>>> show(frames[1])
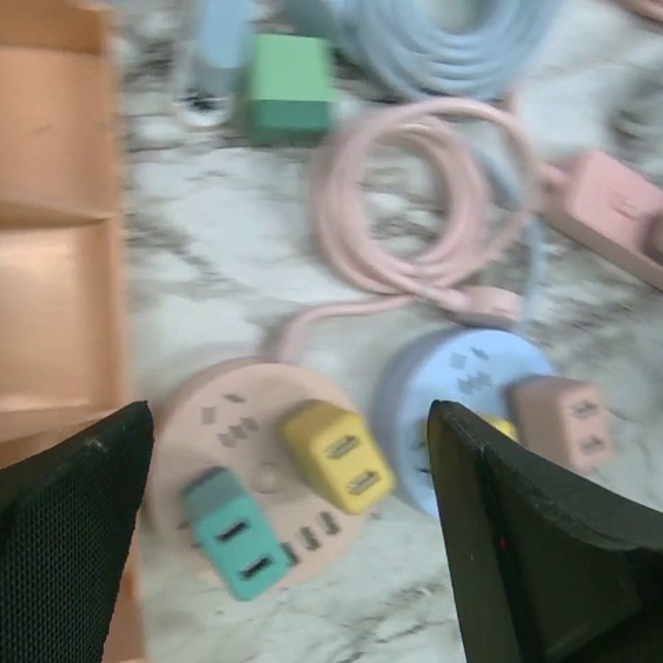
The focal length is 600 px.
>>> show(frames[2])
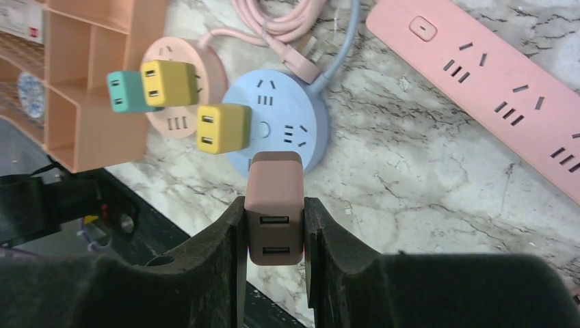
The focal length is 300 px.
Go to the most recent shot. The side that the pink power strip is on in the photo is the right.
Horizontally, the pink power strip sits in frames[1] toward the right.
